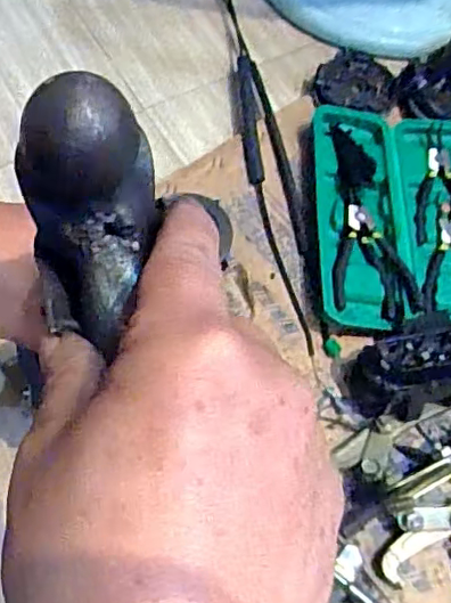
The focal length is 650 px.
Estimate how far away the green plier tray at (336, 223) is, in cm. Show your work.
Edges: (353, 110), (370, 331)
Actual size ≈ 26.2 cm
Size in pixels = √((370 − 353)² + (331 − 110)²) = 222 px
Distance = focal length × actual size ÷ size in pixels = 650 × 26.2 ÷ 222 = 76.7 cm
